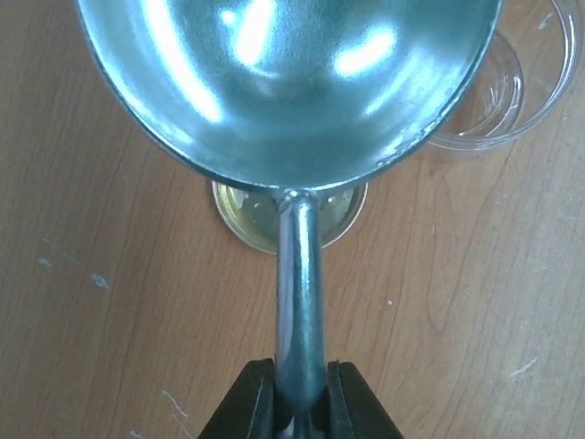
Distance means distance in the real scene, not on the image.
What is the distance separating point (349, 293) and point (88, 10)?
0.599 feet

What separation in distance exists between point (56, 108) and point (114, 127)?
0.135ft

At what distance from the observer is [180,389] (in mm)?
257

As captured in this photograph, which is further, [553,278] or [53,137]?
[53,137]

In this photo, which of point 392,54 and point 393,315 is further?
point 393,315

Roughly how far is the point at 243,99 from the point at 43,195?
0.669ft

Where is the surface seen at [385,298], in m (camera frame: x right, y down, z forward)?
(0.051, 0.043, 0.241)

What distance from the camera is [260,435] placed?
0.065 meters

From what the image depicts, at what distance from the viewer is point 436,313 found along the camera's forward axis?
0.237 meters

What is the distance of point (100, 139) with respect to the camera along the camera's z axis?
0.270 meters

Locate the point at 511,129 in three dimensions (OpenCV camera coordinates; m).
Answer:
(0.117, -0.048, 0.234)

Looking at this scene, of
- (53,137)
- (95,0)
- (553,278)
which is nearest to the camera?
(95,0)

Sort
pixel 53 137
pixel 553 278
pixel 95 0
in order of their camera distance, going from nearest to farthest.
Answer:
pixel 95 0, pixel 553 278, pixel 53 137

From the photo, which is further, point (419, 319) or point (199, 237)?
point (199, 237)

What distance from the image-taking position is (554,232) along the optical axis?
0.229m

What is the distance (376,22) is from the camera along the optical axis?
12.8cm

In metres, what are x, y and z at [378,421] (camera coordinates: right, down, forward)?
(0.013, 0.030, 0.065)

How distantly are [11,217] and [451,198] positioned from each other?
0.867 feet

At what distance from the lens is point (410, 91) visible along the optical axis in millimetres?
121

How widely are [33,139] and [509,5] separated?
0.288m

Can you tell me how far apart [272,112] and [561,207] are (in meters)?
0.180

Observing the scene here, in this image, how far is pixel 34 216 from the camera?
0.275 m

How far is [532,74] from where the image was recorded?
0.234m
